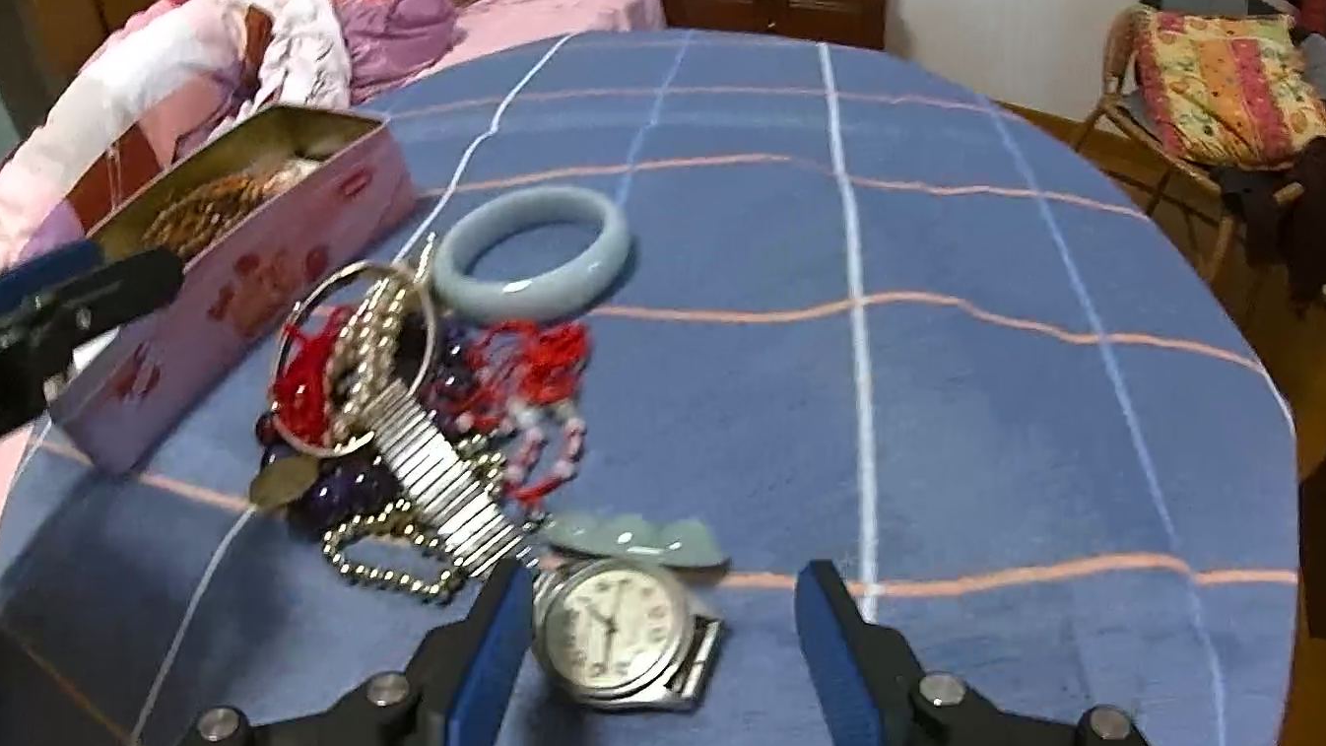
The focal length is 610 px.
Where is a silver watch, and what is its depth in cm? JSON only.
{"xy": [616, 625], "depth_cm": 12.5}
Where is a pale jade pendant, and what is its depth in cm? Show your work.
Location: (645, 536)
Edges: (541, 531), (723, 549)
Size in the image = √((723 − 541)² + (549 − 531)²) = 183 px
Real size ≈ 4.4 cm
Depth = focal length × real size / size in the image = 610 × 4.4 / 183 = 14.7 cm
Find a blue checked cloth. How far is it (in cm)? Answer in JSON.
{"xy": [970, 388], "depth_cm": 15.5}
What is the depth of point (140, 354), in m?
0.166
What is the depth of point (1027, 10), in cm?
119.0
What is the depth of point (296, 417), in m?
0.158
